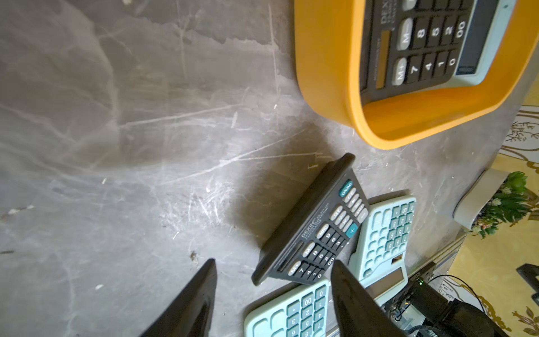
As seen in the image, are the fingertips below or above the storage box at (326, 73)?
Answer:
below
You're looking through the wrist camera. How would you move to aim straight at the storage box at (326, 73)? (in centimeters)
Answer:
right by 3.0, up by 8.3
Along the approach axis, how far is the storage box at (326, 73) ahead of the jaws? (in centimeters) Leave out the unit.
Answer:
4.9
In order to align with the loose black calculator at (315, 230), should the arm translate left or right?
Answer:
right
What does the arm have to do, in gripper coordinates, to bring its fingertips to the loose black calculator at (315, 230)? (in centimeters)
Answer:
right by 4.2, down by 4.7, forward by 7.2
